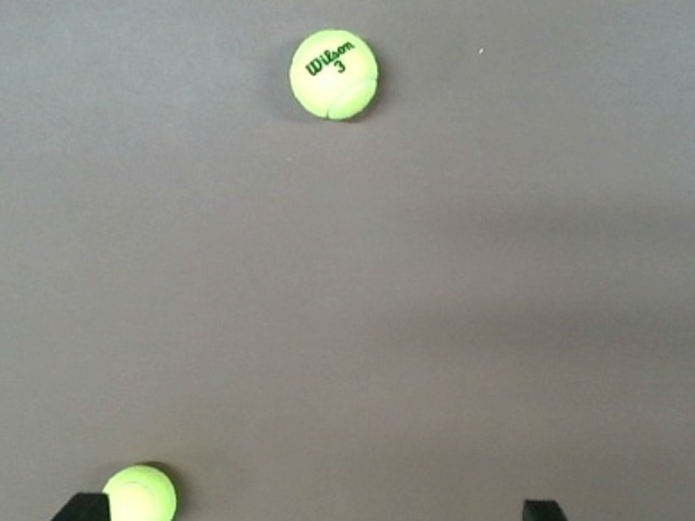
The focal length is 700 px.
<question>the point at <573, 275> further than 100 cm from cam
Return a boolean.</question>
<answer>False</answer>
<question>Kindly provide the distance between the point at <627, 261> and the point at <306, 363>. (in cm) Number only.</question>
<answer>30.0</answer>
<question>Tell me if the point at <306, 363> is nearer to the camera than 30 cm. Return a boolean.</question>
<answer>False</answer>
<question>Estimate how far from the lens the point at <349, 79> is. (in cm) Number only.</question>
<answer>52.8</answer>
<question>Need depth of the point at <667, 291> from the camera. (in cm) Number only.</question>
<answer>61.0</answer>
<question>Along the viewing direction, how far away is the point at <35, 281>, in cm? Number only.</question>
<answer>62.9</answer>
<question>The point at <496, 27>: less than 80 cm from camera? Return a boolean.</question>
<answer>True</answer>
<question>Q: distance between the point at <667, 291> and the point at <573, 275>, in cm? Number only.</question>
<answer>8.5</answer>
